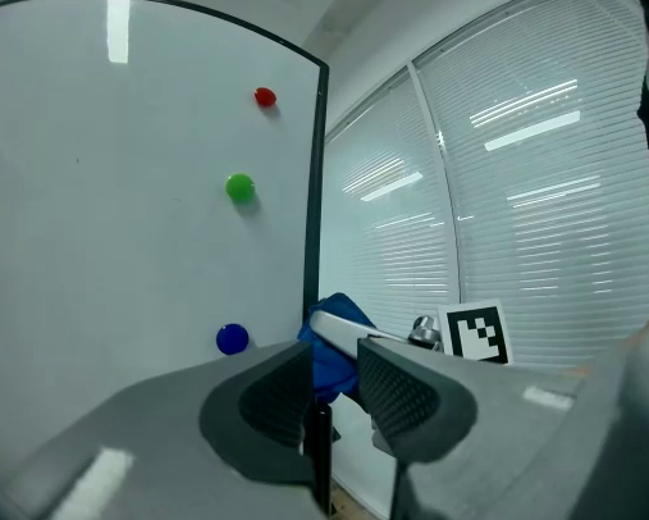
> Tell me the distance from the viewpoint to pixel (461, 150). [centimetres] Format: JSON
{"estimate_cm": 53.4}
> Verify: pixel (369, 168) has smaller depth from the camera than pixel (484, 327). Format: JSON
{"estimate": false}
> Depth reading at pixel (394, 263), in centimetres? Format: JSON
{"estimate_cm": 78.4}
